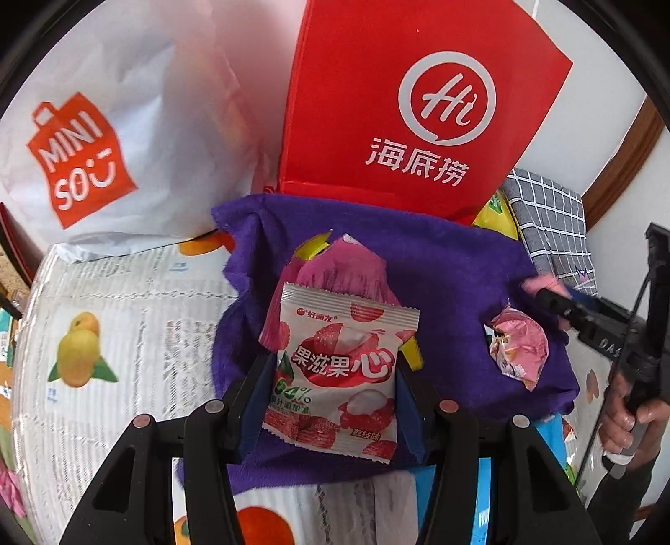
Ranking the surface at (395, 131) and the surface at (368, 511) by distance from the camera, which comes out farther? the surface at (395, 131)
What's the depth to the surface at (462, 237)? 25.3 centimetres
Along the camera's viewing axis, how much farther is the surface at (268, 183) than the surface at (417, 472)? 13.6 centimetres
Which lies at a shorter distance from the camera: the surface at (425, 199) or the surface at (326, 430)? the surface at (326, 430)
